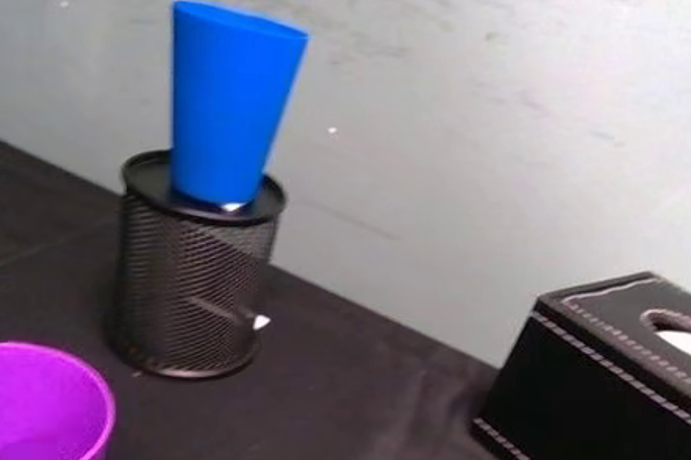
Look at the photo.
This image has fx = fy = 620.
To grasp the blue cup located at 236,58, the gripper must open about 50 mm.
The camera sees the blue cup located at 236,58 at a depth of 259 mm.
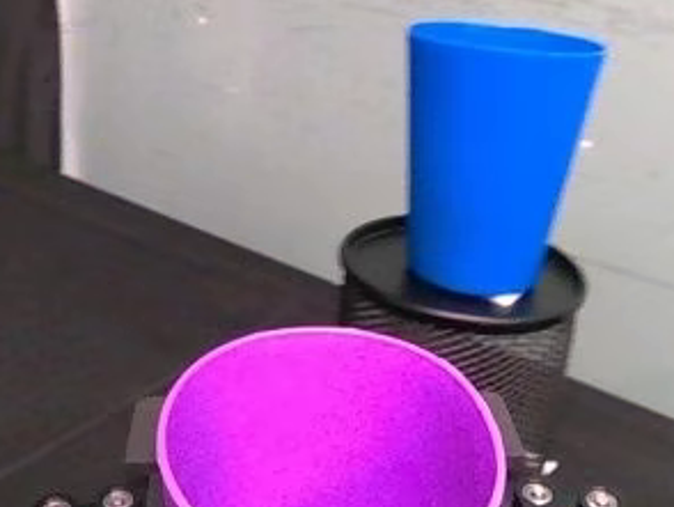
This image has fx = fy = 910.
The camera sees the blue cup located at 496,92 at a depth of 269 mm.
